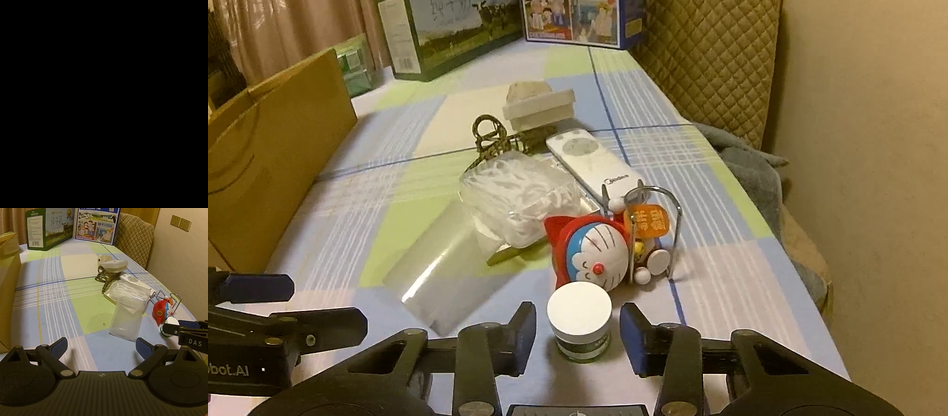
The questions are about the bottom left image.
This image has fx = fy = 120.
Q: Is pixel (92, 278) less than 20 cm out from the lens? Yes or no?
A: no
Q: Where along the depth axis is pixel (97, 235), counting from the camera?
A: 54.9 cm
Q: how far is pixel (106, 324) from pixel (97, 235) in real life
A: 54.2 cm
Q: Range to pixel (103, 322)?
A: 23.0 cm
